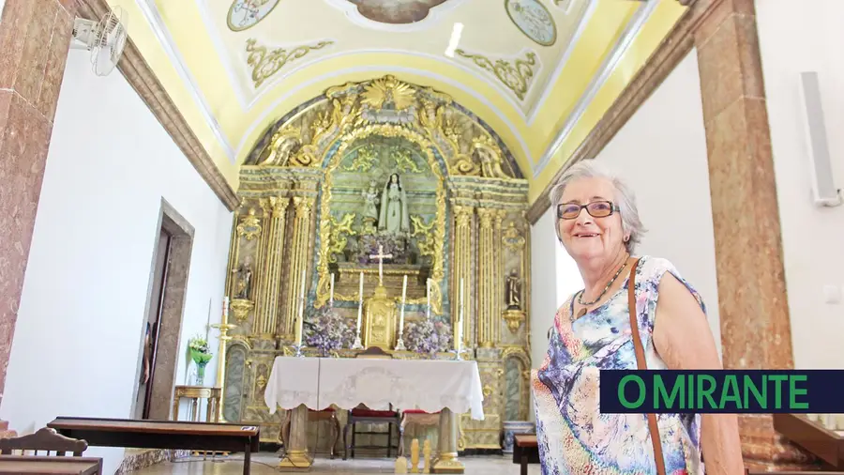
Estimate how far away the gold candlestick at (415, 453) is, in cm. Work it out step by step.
Edge pixels: (415, 438), (414, 473)
Actual span ≈ 32.6 cm
Span in pixels = √((415 − 414)² + (473 − 438)²) = 35 px
Focal length ≈ 620 px
Distance from the camera = focal length × actual span / span in pixels = 620 × 32.6 / 35 = 577.5 cm
